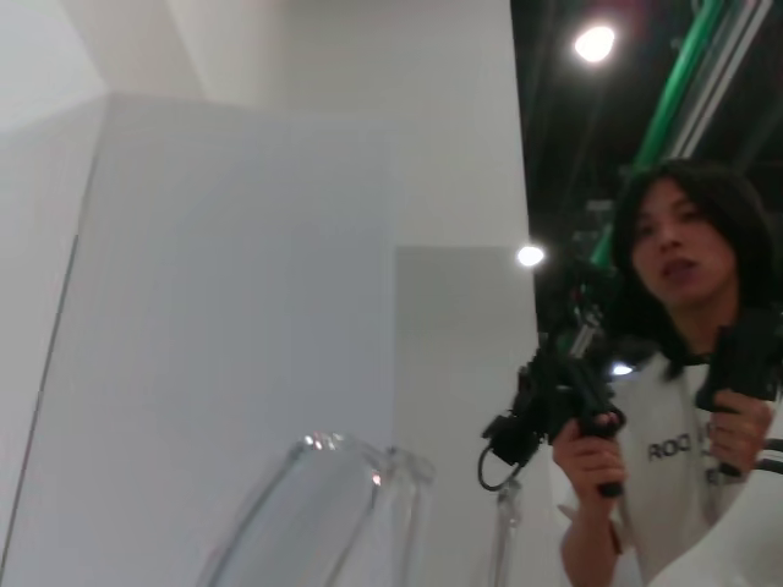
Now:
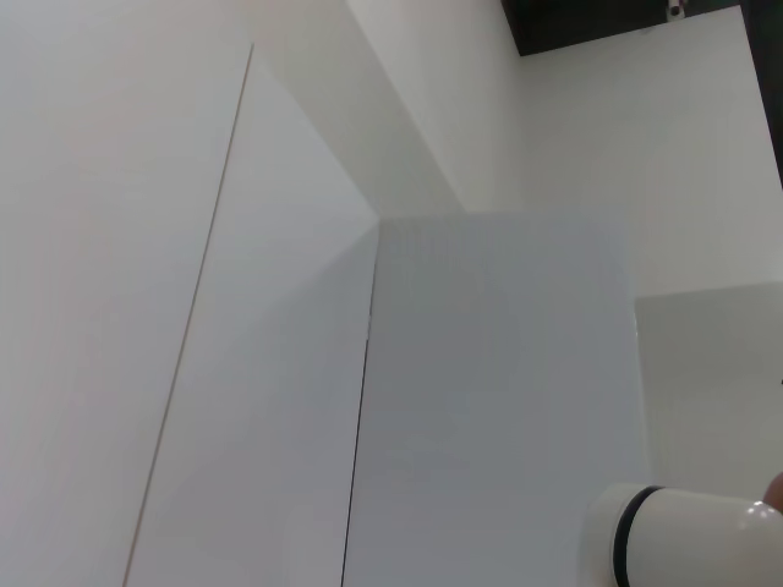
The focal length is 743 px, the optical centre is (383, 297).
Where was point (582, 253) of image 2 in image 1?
[347, 169]
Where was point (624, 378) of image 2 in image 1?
[376, 307]
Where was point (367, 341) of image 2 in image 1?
[77, 236]
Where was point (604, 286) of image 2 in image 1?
[366, 207]
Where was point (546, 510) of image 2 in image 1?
[275, 445]
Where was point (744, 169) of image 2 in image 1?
[492, 136]
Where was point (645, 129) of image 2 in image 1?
[408, 79]
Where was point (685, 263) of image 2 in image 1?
[429, 218]
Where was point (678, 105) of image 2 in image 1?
[441, 63]
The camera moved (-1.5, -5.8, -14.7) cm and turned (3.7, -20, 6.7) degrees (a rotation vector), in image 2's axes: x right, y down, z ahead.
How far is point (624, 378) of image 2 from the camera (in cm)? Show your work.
Match in image 1: (376, 307)
Lens distortion: small
With the camera's turn undone = (376, 307) rotated by (-3.7, 20, -6.7) degrees = (650, 342)
Parallax in y = 342 - 378 = -36 px
Pixels from centre = 342 - 297 = 45 px
Depth = (focal length * move down - pixels from centre * move ahead) / parallax = (743 * (-5.8) - 45 * (-14.7)) / (-36) = (-4309.4 - (-661.5)) / (-36) = -3647.9 / (-36) = 101.3 cm
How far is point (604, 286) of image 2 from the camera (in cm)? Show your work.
Match in image 1: (366, 207)
Lens distortion: small
With the camera's turn undone = (366, 207) rotated by (-3.7, 20, -6.7) degrees = (625, 239)
Parallax in y = 239 - 286 = -47 px
Pixels from centre = 239 - 297 = -58 px
Depth = (focal length * move down - pixels from centre * move ahead) / parallax = (743 * (-5.8) - (-58) * (-14.7)) / (-47) = (-4309.4 - 852.6) / (-47) = -5162 / (-47) = 109.8 cm
